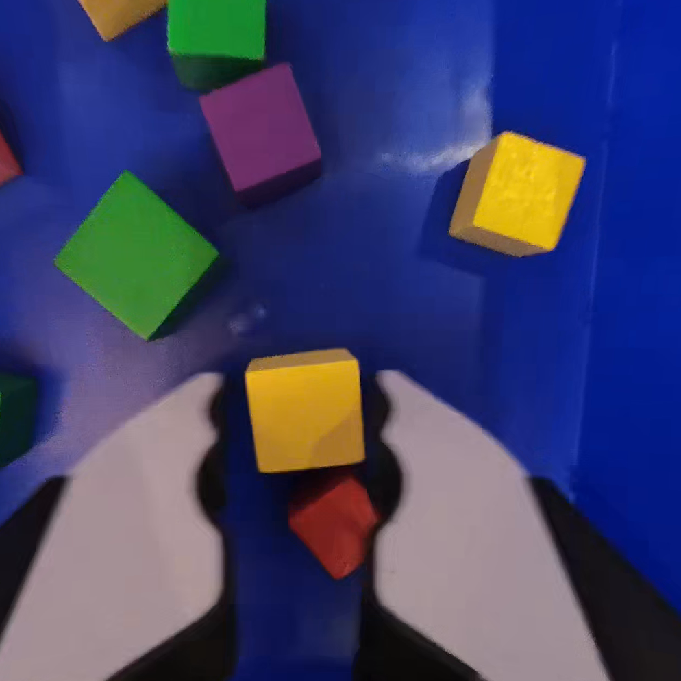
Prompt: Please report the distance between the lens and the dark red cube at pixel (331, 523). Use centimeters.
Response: Seen from the camera, the dark red cube at pixel (331, 523) lies at a depth of 13 centimeters.

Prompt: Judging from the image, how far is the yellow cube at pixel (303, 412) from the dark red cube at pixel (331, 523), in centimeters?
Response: The estimated distance from the dark red cube at pixel (331, 523) to the yellow cube at pixel (303, 412) is 3 centimeters.

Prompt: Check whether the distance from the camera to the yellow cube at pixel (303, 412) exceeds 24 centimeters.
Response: no

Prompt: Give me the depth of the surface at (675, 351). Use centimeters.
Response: The range from the camera to the surface at (675, 351) is 13 centimeters.

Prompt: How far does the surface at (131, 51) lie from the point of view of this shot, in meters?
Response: Looking through the camera, the surface at (131, 51) is about 0.14 meters away.

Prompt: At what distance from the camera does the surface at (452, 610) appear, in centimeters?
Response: From the viewpoint of this photo, the surface at (452, 610) is 7 centimeters away.

